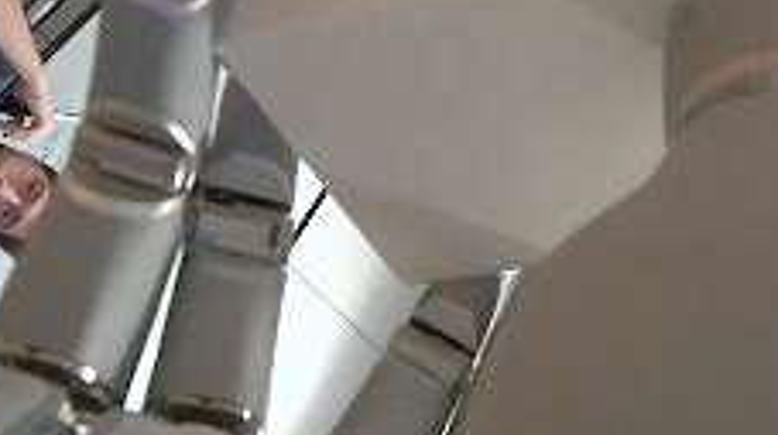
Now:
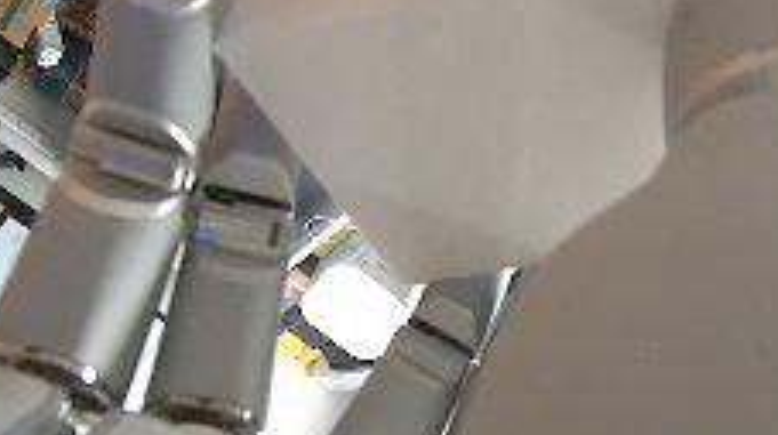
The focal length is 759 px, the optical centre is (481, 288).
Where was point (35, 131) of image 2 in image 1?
out of view
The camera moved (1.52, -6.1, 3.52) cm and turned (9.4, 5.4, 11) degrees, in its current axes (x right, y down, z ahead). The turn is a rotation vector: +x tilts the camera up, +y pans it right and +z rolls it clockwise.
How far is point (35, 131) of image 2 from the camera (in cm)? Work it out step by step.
Same point in image 1: out of view, so can't triangulate
Depth by eye: about 212.9 cm
